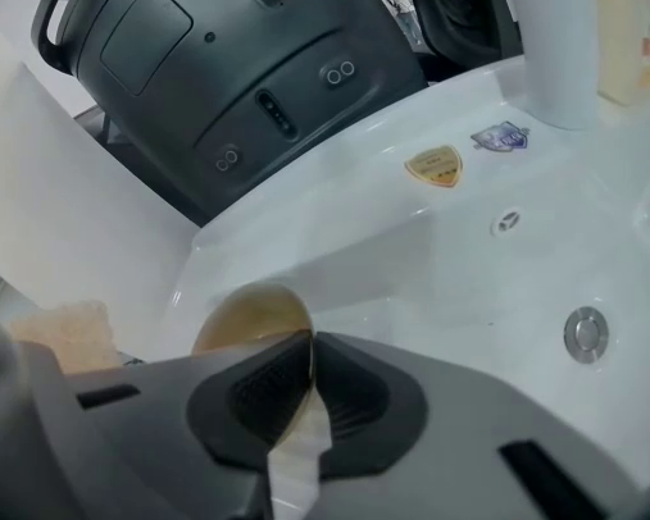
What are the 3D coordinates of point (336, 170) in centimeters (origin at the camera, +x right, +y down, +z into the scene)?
(1.1, -7.9, 16.1)

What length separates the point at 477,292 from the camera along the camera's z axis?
0.133 meters

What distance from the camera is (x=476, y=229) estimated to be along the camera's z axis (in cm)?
10.9

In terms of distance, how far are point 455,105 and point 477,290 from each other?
152mm

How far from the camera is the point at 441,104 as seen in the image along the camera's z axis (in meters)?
0.118

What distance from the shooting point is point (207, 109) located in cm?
21.6

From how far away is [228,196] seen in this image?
13.38 inches

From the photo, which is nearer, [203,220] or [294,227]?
[294,227]

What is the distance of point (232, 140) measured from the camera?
261mm

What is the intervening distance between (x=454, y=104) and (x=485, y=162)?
6.6cm

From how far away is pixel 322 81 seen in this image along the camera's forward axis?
216 mm

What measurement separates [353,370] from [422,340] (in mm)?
92

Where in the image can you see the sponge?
(64,329)

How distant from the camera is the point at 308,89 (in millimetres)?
222

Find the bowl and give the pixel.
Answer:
[245,320]

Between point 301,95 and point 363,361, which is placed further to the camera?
point 301,95

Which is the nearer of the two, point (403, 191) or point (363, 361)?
point (363, 361)

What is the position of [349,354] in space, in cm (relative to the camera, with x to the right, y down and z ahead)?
(1.2, 4.5, 8.9)

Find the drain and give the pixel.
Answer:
(583,332)

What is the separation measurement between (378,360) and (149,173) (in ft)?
1.598
